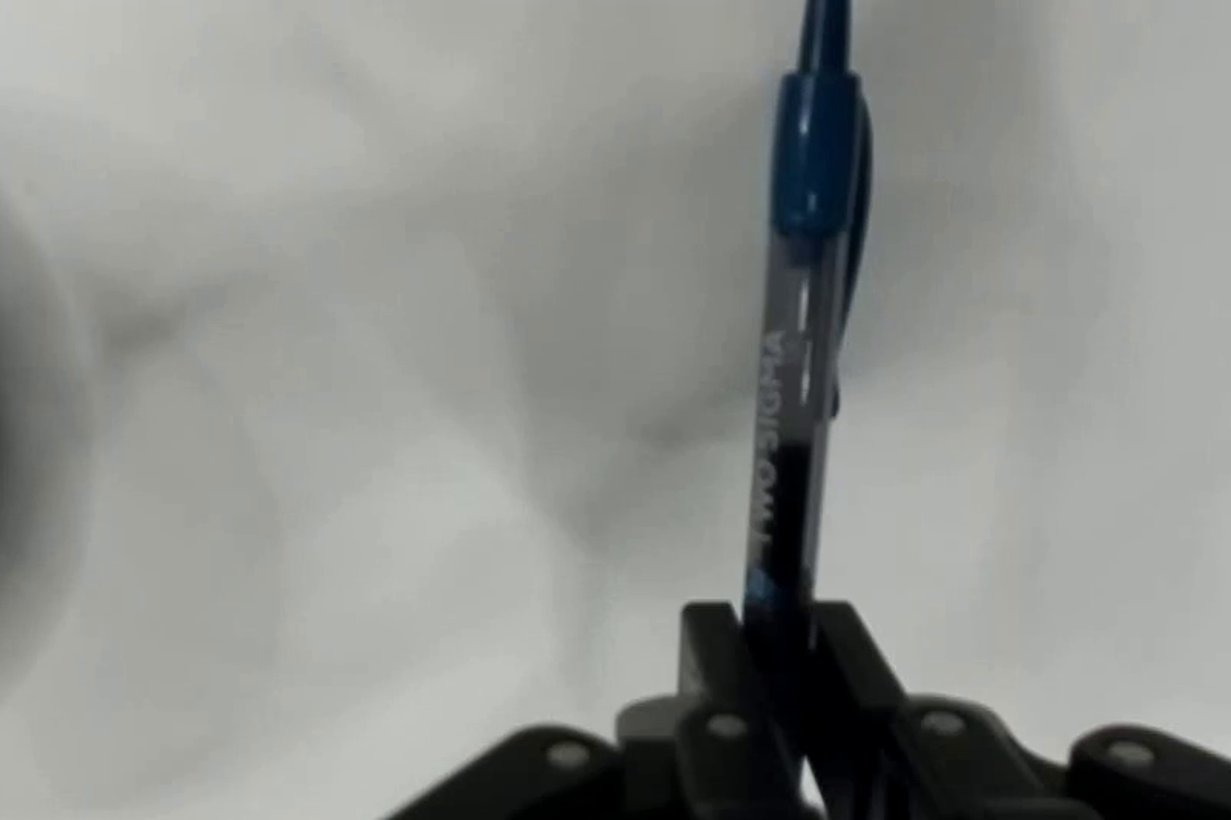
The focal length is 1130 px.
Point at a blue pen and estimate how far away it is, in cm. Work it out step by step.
Position in the image: (821, 157)
Opposite edges: (762, 318), (844, 324)
Size in pixels = √((844 − 762)² + (324 − 318)²) = 82 px
True size ≈ 1.1 cm
Depth = focal length × true size ÷ size in pixels = 1130 × 1.1 ÷ 82 = 15.2 cm
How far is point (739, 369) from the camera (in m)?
0.236
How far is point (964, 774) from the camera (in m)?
0.118
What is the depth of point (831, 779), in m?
0.149
